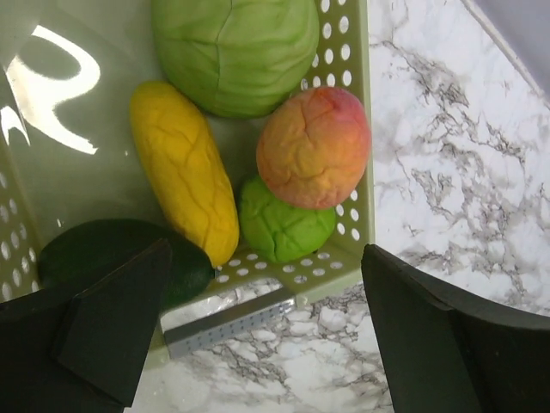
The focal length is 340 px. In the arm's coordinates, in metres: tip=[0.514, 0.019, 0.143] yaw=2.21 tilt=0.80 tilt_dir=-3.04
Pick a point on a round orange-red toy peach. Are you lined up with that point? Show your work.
Round orange-red toy peach: at (314, 145)
Going straight down, the gripper lands at: (214, 220)
Error right in the picture ≈ 0.034 m
Error up in the picture ≈ 0.046 m
Picture right, in the arm's axes = (cos(yaw), sin(yaw)) = (cos(2.21), sin(2.21)) = (-0.597, 0.803)
Picture up, in the arm's axes = (-sin(yaw), cos(yaw)) = (-0.803, -0.597)
Move = error right × picture right + error up × picture up = 0.034 × (-0.597, 0.803) + 0.046 × (-0.803, -0.597) = (-0.057, 0.000) m
New position = tip + move = (0.514, 0.019) + (-0.057, 0.000) = (0.457, 0.019) m
Length of the move = √((-0.057)² + 0.000²) = 0.057 m
Lined up (within 0.02 m)? 0.057 ≥ 0.02, so no
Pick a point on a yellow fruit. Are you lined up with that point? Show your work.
Yellow fruit: at (182, 163)
Going straight down, the gripper lands at: (214, 220)
Error right in the picture ≈ -0.018 m
Error up in the picture ≈ 0.036 m
Picture right, in the arm's axes = (cos(yaw), sin(yaw)) = (cos(2.21), sin(2.21)) = (-0.597, 0.803)
Picture up, in the arm's axes = (-sin(yaw), cos(yaw)) = (-0.803, -0.597)
Move = error right × picture right + error up × picture up = -0.018 × (-0.597, 0.803) + 0.036 × (-0.803, -0.597) = (-0.018, -0.036) m
New position = tip + move = (0.514, 0.019) + (-0.018, -0.036) = (0.496, -0.017) m
Length of the move = √((-0.018)² + (-0.036)²) = 0.040 m
Lined up (within 0.02 m)? 0.040 ≥ 0.02, so no
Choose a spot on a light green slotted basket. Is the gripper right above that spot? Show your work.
Light green slotted basket: at (60, 184)
Going straight down, the gripper lands at: (214, 220)
Error right in the picture ≈ -0.084 m
Error up in the picture ≈ 0.023 m
Picture right, in the arm's axes = (cos(yaw), sin(yaw)) = (cos(2.21), sin(2.21)) = (-0.597, 0.803)
Picture up, in the arm's axes = (-sin(yaw), cos(yaw)) = (-0.803, -0.597)
Move = error right × picture right + error up × picture up = -0.084 × (-0.597, 0.803) + 0.023 × (-0.803, -0.597) = (0.032, -0.081) m
New position = tip + move = (0.514, 0.019) + (0.032, -0.081) = (0.546, -0.062) m
Length of the move = √(0.032² + (-0.081)²) = 0.087 m
Lined up (within 0.02 m)? 0.087 ≥ 0.02, so no
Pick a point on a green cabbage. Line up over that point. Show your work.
Green cabbage: at (235, 55)
Going straight down, the gripper lands at: (214, 220)
Error right in the picture ≈ -0.002 m
Error up in the picture ≈ 0.086 m
Picture right, in the arm's axes = (cos(yaw), sin(yaw)) = (cos(2.21), sin(2.21)) = (-0.597, 0.803)
Picture up, in the arm's axes = (-sin(yaw), cos(yaw)) = (-0.803, -0.597)
Move = error right × picture right + error up × picture up = -0.002 × (-0.597, 0.803) + 0.086 × (-0.803, -0.597) = (-0.068, -0.053) m
New position = tip + move = (0.514, 0.019) + (-0.068, -0.053) = (0.446, -0.034) m
Length of the move = √((-0.068)² + (-0.053)²) = 0.086 m
Lined up before the move (within 0.02 m)? 0.086 ≥ 0.02, so no
